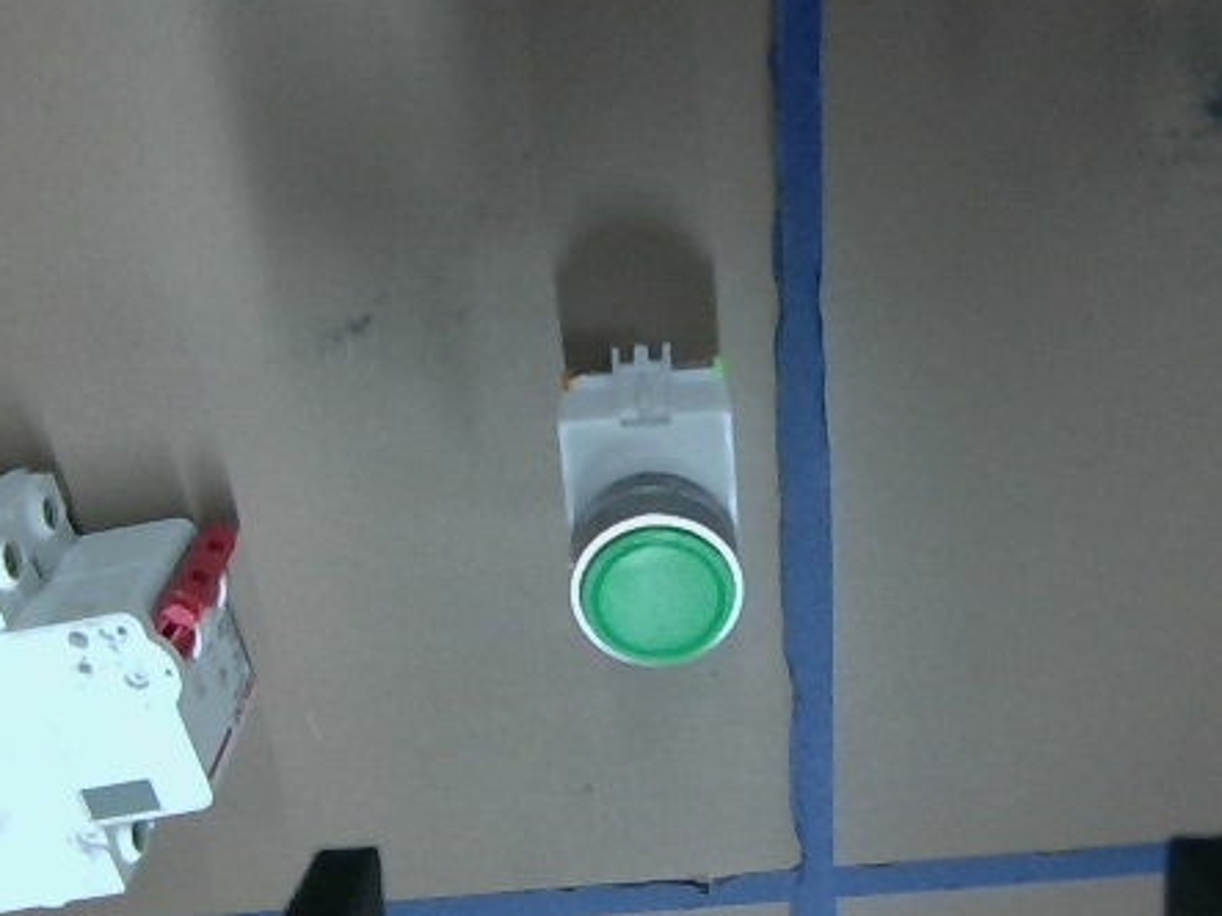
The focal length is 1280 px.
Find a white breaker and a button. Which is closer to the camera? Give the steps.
White breaker: pixel (17, 682), depth ≈ 22.5 cm
Button: pixel (657, 533), depth ≈ 19.3 cm
Compare the depths: 19.3 < 22.5
Closer: button
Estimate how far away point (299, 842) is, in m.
0.286
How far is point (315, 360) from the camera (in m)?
0.241
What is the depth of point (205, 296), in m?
0.235
